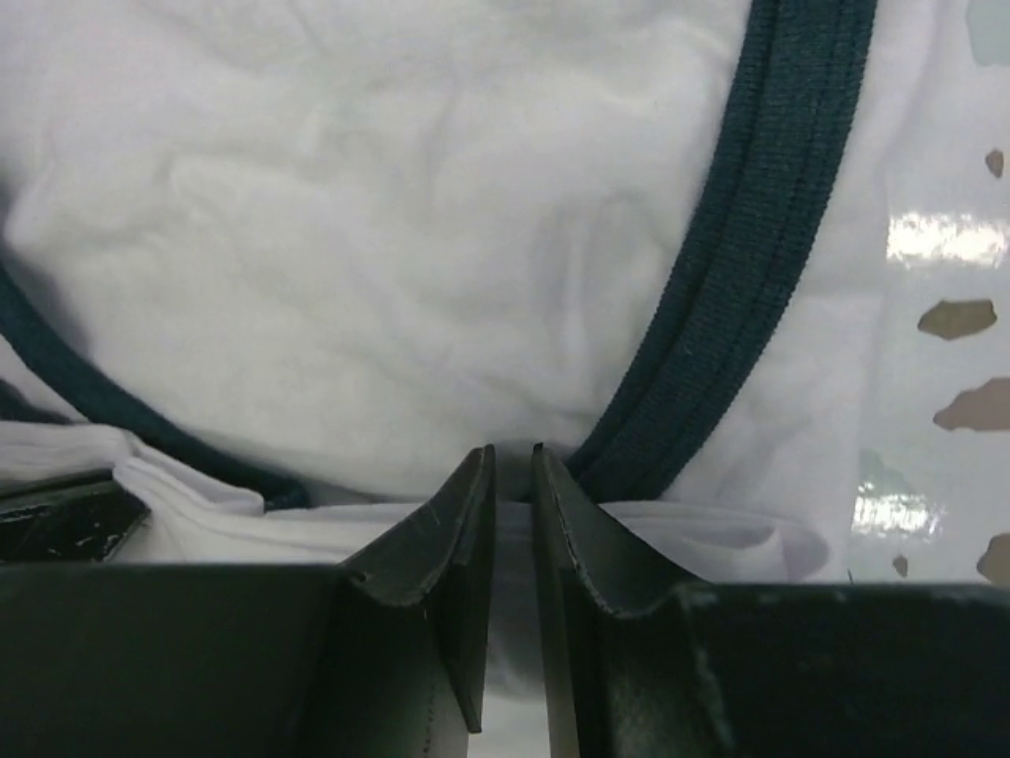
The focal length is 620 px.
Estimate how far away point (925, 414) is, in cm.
13.1
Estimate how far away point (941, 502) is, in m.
0.13
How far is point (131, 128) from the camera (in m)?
0.16
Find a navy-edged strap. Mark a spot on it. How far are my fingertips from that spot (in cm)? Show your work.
Where the fingertips would meet: at (511, 463), depth ≈ 14.9 cm
Navy-edged strap: at (794, 93), depth ≈ 11.8 cm
Forward = object depth - fingertip depth = 11.8 - 14.9 = -3.1 cm
Right of the fingertips ≈ 5.5 cm
Down from the fingertips ≈ -7.4 cm
Straight-line distance = √(forward² + right² + down²) = √((-3.1)² + 5.5² + (-7.4)²) = 9.7 cm
